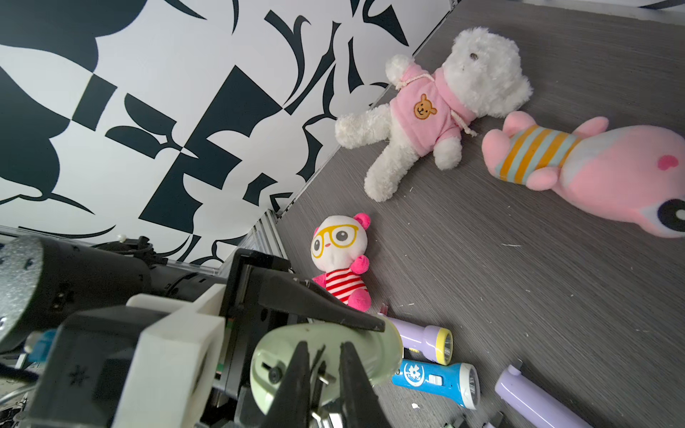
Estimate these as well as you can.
Give the along-axis distance from the fingertip plane to the pink toy seen at <526, 150>.
Around 0.258 m forward.
Is the teddy bear seen at <479, 85> less than 0.2 m from where the fingers end?
No.
Which way must you shift to be aligned with the pink toy seen at <526, 150>: left or right?
For the pink toy seen at <526, 150>, it's right.
Give the vertical distance between the gripper's pointing direction and the pink toy seen at <526, 150> in the hand-mounted camera view.
Approximately 0.019 m up.
